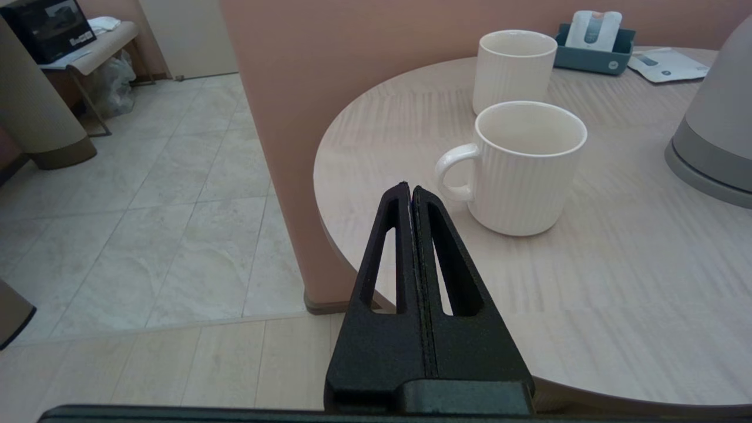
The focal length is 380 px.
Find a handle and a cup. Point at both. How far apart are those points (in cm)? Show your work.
Handle: at (466, 151), depth ≈ 31.9 cm
Cup: at (518, 195), depth ≈ 31.2 cm
Offset across the image ≈ 5.6 cm
Depth offset = 31.9 − 31.2 = 0.7 cm
Distance = √(offset across the image² + depth offset²) = √(5.6² + 0.7²) = 5.6 cm
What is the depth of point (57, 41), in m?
1.534
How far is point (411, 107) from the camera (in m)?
0.534
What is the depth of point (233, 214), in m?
1.366
